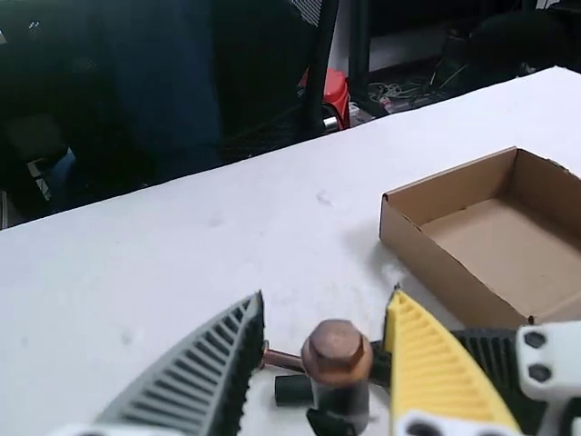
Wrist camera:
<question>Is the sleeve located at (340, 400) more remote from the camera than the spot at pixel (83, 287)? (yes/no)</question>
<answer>No.</answer>
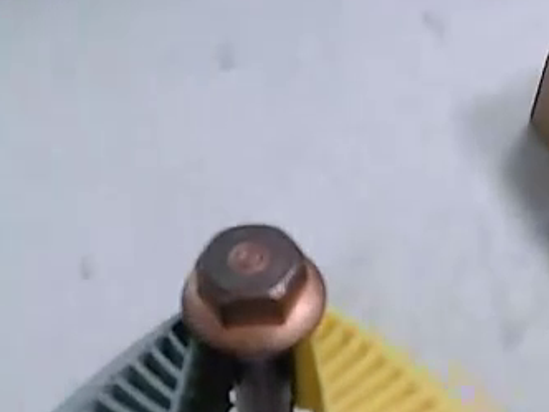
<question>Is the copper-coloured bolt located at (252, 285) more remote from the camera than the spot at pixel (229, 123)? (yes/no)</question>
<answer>No.</answer>
